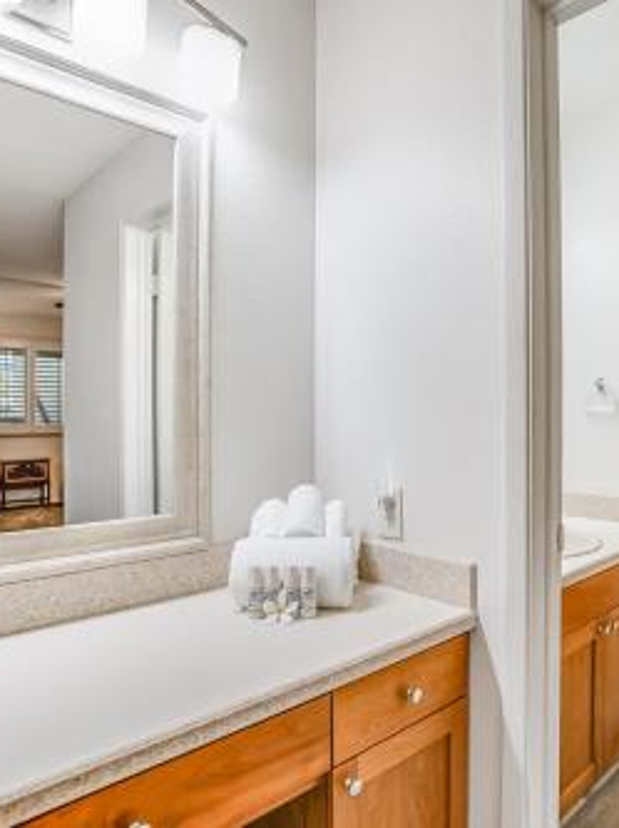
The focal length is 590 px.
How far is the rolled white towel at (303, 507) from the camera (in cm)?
126.8
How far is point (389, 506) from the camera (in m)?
1.40
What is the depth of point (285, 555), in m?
1.21
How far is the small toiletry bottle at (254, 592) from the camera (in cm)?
119.8
